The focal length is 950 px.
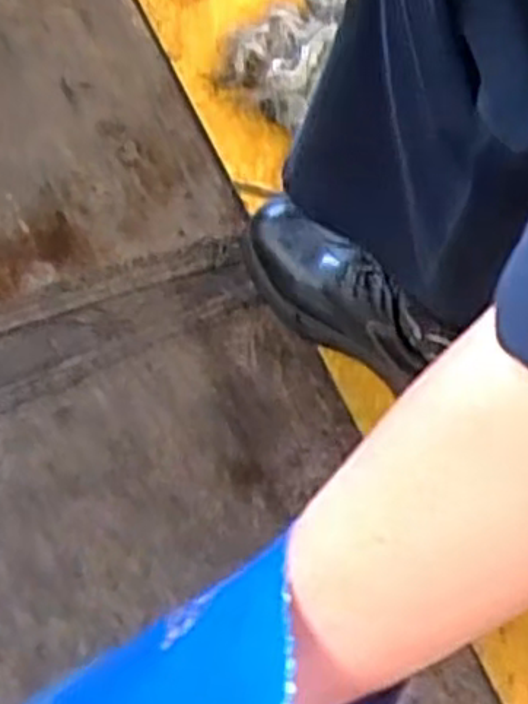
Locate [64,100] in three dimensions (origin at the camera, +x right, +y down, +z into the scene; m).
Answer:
(-0.191, -0.241, 0.882)

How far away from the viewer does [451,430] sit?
0.935ft

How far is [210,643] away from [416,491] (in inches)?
3.52

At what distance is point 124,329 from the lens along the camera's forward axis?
2.614ft

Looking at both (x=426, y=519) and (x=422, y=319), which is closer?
(x=426, y=519)

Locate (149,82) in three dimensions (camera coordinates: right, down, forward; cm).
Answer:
(-11.3, -26.5, 91.0)

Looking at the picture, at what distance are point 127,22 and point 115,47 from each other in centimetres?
3.3

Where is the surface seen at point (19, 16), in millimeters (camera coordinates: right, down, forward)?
(-251, -342, 930)

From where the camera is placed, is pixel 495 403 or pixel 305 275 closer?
pixel 495 403

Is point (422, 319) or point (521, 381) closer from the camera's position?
point (521, 381)

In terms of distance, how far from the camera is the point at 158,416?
0.774 m

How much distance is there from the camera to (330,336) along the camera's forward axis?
788mm

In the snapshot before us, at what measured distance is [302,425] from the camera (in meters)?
0.777

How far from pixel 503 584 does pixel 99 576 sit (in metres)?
0.471

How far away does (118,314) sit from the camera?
0.803 m

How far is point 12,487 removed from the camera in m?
0.739

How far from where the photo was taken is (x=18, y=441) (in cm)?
75.5

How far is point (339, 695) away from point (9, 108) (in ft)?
2.311

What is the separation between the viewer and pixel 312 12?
35.77 inches

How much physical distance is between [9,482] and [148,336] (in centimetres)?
16.0

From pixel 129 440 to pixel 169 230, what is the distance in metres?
0.191

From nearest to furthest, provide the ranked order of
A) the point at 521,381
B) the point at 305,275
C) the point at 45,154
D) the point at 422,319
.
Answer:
the point at 521,381 < the point at 422,319 < the point at 305,275 < the point at 45,154

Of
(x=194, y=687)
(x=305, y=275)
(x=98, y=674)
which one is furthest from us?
(x=305, y=275)
